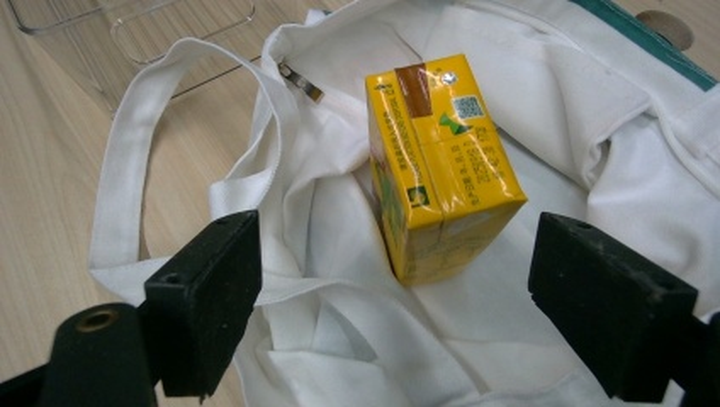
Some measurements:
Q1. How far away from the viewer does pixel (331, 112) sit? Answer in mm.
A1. Depth: 239 mm.

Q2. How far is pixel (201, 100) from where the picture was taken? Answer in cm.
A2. The camera is 26.5 cm from pixel (201, 100).

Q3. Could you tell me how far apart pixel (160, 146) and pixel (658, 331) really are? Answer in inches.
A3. 10.6 in

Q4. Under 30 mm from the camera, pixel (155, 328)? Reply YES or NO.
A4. NO

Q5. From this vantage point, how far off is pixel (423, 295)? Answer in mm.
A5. I'd say 209 mm.

